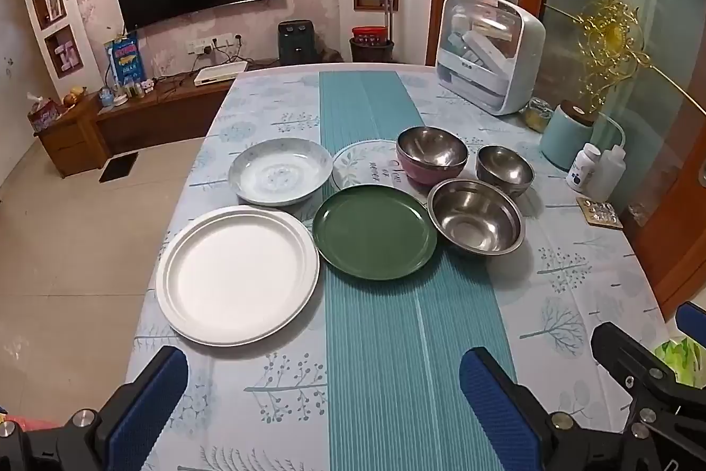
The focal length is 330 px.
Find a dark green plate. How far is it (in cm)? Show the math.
Position in the image: (370, 231)
Edge pixels: (312, 226), (436, 238)
Size in the image = √((436 - 312)² + (238 - 226)²) = 125 px
Physical size ≈ 17.5 cm
Distance = focal length · physical size / size in the image = 330 · 17.5 / 125 = 46.2 cm
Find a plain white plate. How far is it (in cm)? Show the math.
Position in the image: (279, 171)
Edge pixels: (228, 172), (331, 172)
Size in the image = 331 - 228 = 103 px
Physical size ≈ 17.6 cm
Distance = focal length · physical size / size in the image = 330 · 17.6 / 103 = 56.4 cm
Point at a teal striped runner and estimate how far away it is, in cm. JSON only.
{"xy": [406, 437], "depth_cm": 29.8}
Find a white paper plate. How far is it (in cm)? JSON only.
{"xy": [241, 269], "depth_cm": 43.8}
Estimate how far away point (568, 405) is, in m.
0.289
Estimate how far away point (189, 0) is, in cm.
147.1
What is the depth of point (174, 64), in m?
1.879
